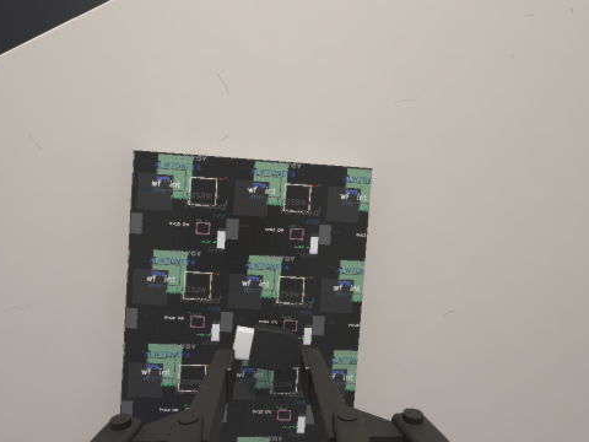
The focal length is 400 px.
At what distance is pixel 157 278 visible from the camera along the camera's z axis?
0.250 meters

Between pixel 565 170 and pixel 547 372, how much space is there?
148 millimetres

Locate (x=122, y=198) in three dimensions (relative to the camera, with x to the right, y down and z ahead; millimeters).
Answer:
(-113, -15, 259)

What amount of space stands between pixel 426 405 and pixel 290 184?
0.187 metres

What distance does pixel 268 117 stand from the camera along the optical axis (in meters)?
0.269

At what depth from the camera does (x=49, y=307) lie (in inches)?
10.13

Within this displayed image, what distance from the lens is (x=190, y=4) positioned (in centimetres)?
25.9

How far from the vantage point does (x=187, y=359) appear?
0.255m

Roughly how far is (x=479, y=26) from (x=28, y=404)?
1.301 ft

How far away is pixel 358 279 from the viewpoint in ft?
0.873

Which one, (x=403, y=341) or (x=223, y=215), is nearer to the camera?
(x=223, y=215)

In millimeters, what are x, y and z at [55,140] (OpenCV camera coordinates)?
(-153, -52, 252)

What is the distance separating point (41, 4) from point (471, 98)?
1.237 metres

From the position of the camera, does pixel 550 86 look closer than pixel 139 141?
No

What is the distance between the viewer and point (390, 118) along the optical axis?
0.279 metres

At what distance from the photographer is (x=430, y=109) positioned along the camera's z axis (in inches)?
11.12
